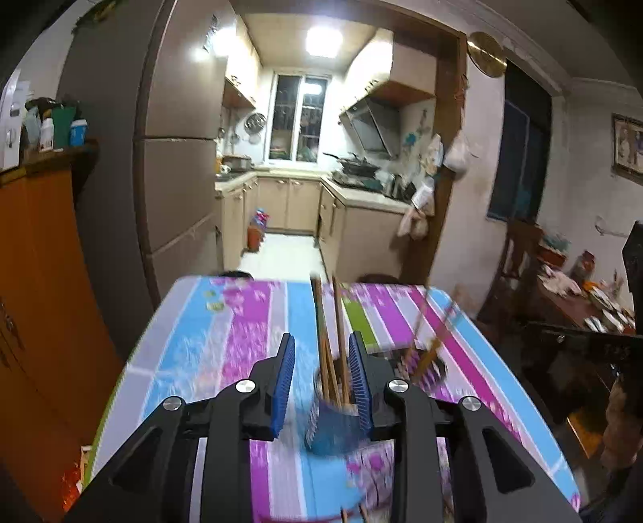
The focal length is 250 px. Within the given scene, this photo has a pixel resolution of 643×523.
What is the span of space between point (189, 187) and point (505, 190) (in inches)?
77.46

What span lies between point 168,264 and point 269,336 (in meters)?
0.526

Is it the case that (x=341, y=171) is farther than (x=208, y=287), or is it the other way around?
(x=341, y=171)

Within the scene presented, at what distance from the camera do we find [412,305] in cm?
61.6

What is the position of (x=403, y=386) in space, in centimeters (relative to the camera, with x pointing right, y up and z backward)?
(2.8, -3.8, -7.5)

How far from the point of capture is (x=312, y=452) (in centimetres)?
26.5

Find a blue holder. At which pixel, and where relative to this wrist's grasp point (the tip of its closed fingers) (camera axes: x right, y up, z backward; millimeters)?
(334, 431), offset (14, -128, -90)

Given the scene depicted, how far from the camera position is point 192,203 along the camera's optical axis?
2.800 feet

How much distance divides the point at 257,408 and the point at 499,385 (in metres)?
0.531

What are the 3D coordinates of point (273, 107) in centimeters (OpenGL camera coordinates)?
(-65.0, 228.8, -279.8)

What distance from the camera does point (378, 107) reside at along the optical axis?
1.784 meters

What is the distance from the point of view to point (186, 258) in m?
0.871

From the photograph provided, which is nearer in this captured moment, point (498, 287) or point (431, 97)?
point (431, 97)

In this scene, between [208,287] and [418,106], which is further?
[418,106]

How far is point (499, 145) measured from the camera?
1.168 m

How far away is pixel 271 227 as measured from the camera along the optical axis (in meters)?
3.112

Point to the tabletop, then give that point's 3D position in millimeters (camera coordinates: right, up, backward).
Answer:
(225,322), at (-193, -98, -474)

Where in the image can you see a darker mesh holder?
[432, 368]

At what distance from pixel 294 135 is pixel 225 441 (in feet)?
11.844

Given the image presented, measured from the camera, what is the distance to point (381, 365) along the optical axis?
92 millimetres
